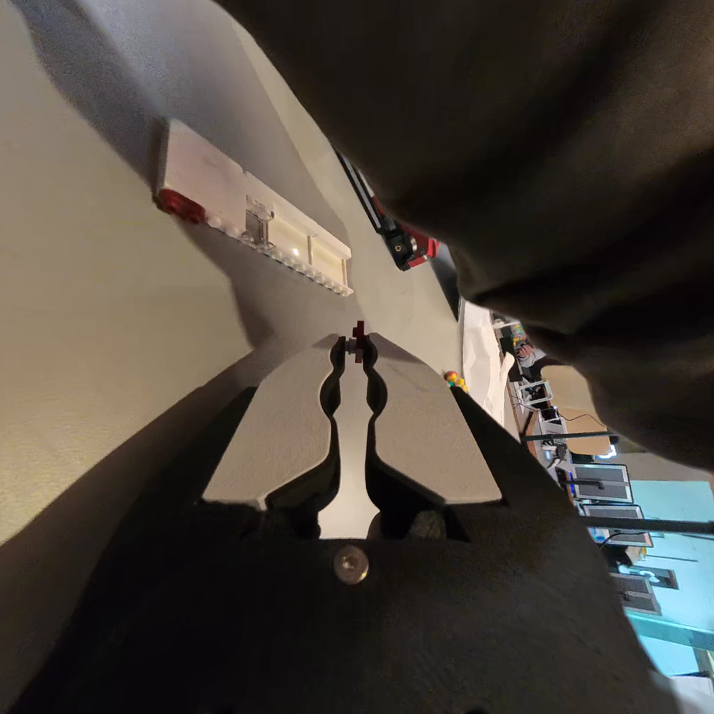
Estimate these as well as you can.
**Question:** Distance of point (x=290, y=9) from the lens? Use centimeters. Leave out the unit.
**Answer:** 6.8

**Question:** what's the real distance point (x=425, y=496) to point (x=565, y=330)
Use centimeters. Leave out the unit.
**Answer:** 8.3

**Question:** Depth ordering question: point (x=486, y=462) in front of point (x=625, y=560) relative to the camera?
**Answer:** yes

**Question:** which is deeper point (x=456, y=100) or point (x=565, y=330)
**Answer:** point (x=565, y=330)

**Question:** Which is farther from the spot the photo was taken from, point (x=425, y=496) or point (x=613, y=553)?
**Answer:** point (x=613, y=553)

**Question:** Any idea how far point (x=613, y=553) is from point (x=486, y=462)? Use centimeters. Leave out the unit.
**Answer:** 322.5

